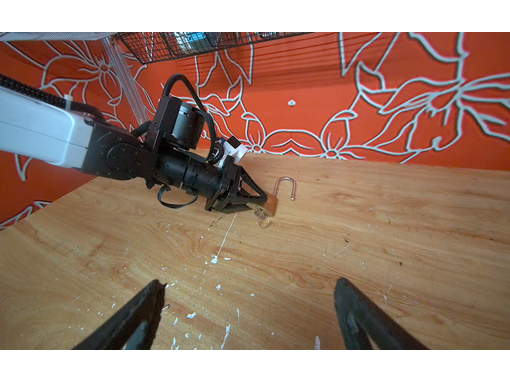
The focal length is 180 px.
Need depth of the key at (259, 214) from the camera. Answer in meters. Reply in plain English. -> About 0.360 m.
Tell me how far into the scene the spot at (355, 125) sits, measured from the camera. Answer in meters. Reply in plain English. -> That's 0.452 m.
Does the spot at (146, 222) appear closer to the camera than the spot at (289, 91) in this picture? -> yes
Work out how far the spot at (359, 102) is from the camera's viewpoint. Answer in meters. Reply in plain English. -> It's roughly 0.425 m from the lens.
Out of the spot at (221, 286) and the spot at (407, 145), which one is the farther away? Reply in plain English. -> The spot at (407, 145) is the more distant one.
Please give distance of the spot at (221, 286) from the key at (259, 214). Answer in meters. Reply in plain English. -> Looks like 0.145 m.
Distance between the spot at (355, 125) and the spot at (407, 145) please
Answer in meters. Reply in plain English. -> It's about 0.124 m.
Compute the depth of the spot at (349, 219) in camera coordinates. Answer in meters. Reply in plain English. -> Roughly 0.319 m.
